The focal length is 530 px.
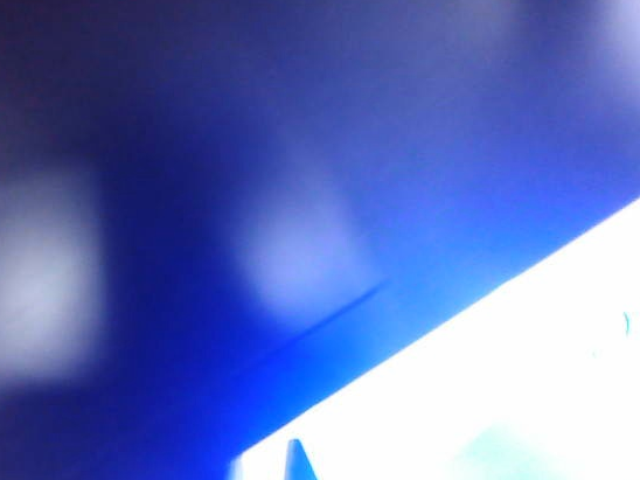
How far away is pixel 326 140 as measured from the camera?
0.245ft

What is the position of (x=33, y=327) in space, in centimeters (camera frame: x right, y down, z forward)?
(-3.8, 1.2, 7.1)

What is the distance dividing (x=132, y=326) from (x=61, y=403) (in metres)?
0.015

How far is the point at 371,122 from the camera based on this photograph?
76 mm

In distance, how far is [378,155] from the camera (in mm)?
77

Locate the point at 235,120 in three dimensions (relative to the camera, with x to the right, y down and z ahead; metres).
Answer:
(-0.011, -0.016, 0.071)

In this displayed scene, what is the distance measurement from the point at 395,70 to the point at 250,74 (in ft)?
0.067

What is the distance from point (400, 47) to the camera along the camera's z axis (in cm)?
7.4

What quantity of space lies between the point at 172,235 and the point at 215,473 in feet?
0.123

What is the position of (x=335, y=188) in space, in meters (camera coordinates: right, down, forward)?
(0.002, -0.008, 0.077)

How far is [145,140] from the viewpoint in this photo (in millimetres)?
68

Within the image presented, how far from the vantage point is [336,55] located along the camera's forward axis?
7.2 centimetres

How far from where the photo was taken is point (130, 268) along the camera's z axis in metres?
0.072

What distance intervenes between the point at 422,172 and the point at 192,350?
0.142ft

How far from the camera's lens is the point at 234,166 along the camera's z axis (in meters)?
0.072

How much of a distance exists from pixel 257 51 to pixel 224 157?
0.047 ft

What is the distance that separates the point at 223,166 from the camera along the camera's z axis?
0.235 feet
